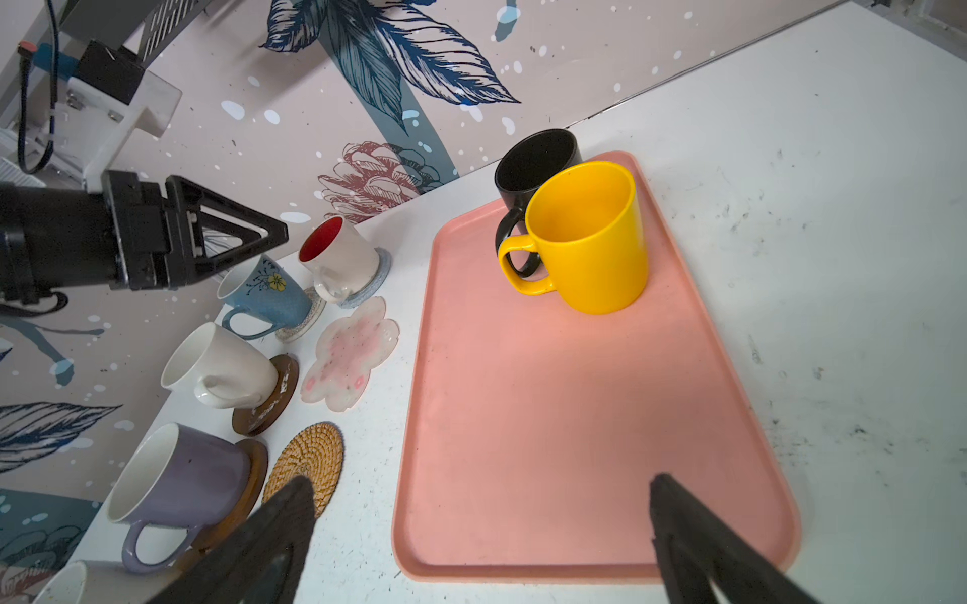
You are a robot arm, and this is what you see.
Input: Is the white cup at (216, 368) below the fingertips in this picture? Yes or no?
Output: No.
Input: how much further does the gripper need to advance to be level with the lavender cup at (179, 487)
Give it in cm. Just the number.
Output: 15.9
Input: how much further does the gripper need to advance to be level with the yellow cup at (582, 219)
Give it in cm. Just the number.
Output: 23.7
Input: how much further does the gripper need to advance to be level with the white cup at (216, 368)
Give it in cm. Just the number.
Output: 25.9
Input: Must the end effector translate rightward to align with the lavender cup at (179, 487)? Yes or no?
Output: No.
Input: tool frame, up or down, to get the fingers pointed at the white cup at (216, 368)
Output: down
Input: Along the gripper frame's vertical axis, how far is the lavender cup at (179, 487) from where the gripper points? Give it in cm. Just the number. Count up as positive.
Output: -21.7
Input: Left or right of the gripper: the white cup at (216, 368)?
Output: left
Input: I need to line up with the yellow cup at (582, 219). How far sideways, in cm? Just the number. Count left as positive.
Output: -9.3
